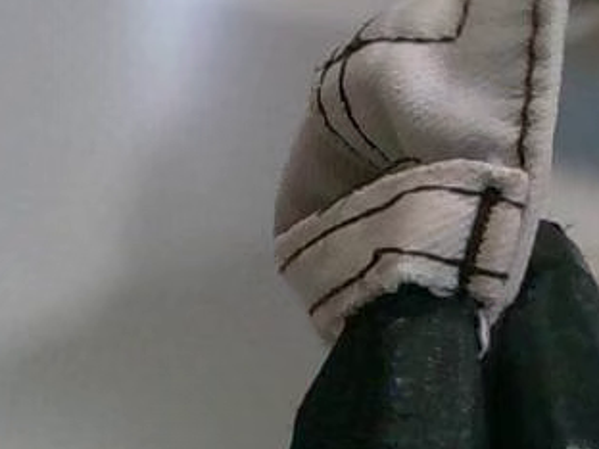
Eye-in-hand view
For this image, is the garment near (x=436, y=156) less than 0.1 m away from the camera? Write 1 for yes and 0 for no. 1
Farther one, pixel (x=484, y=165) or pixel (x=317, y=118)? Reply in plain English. That would be pixel (x=317, y=118).
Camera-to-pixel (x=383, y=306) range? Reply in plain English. 0.069 m, roughly.
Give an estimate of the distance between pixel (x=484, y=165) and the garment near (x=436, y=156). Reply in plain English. It's about 0.008 m.
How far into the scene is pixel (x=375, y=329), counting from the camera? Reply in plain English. Approximately 0.068 m.
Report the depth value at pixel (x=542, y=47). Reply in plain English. Its depth is about 0.078 m.
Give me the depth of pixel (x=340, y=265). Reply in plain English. 0.079 m, roughly.
